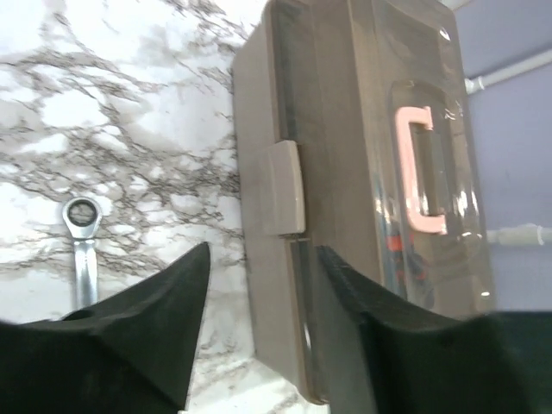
Measured in 3D, the distance from the spot at pixel (465, 183) to the spot at pixel (417, 337) is 14.0 in.
The 3D distance between the spot at pixel (477, 261) and the spot at pixel (223, 286) comes to 11.0 in.
The estimated distance from the spot at pixel (89, 30) to the spot at pixel (187, 297) is 14.3 in.
